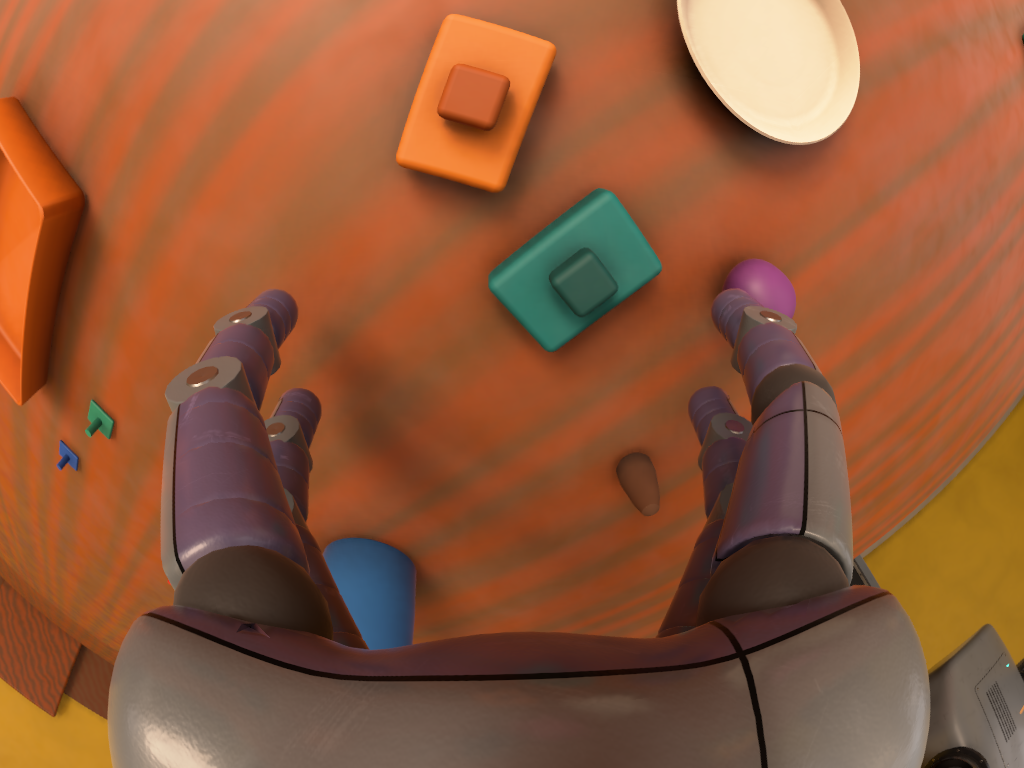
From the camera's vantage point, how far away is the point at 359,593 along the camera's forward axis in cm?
22.0

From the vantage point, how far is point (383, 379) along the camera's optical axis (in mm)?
195

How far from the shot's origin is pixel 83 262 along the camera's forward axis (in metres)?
0.139

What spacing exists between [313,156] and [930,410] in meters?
0.500

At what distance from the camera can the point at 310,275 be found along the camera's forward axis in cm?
16.4

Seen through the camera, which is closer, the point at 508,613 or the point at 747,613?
the point at 747,613

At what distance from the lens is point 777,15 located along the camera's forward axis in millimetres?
100

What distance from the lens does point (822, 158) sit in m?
0.142

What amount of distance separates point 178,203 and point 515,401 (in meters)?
0.197

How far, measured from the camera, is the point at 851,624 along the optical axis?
2.5 cm

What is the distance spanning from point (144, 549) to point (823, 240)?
1.990 ft

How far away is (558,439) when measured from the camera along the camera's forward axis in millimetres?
221

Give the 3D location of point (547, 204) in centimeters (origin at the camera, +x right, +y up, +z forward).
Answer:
(1.4, 7.3, 15.6)

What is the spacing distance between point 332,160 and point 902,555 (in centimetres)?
362.5

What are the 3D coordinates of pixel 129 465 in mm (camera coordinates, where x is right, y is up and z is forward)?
(-298, -64, 219)

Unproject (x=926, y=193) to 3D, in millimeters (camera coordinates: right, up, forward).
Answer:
(261, 120, 144)

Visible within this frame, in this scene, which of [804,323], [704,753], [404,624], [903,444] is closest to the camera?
[704,753]

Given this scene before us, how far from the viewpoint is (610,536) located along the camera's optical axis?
273mm

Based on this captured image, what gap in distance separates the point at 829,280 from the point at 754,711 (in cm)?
23.6

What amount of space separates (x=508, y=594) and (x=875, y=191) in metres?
0.382

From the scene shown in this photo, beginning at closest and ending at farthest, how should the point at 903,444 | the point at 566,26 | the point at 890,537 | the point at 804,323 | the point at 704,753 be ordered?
the point at 704,753, the point at 566,26, the point at 804,323, the point at 903,444, the point at 890,537

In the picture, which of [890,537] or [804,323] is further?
[890,537]
